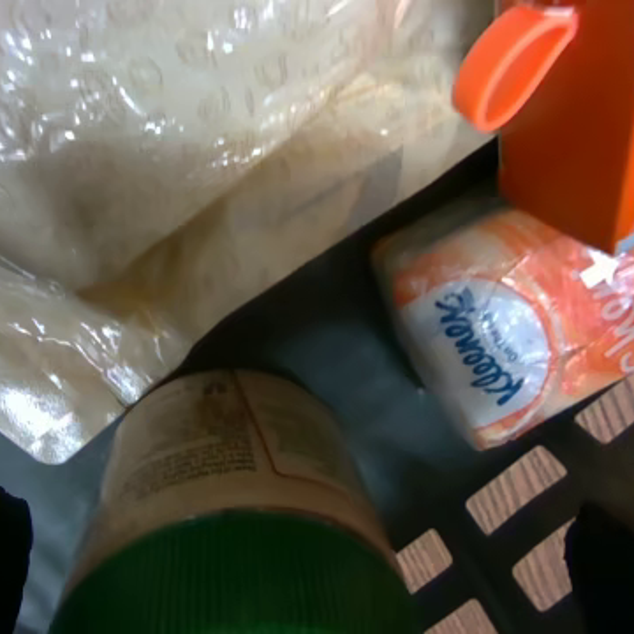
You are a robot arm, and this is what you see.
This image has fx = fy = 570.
fingertip distance (the orange packet at (546,326)): 7 centimetres
tool tip to the green lid at (238,590): 2 centimetres
lens-to-jar at (229,467) distance: 10 centimetres
the orange carton at (608,106) left/right of gripper: Right
end effector aim correction toward the jar at (229,467): 1 centimetre left, then 1 centimetre up
the orange carton at (608,106) vertical misalignment, end effector frame: 6 centimetres up
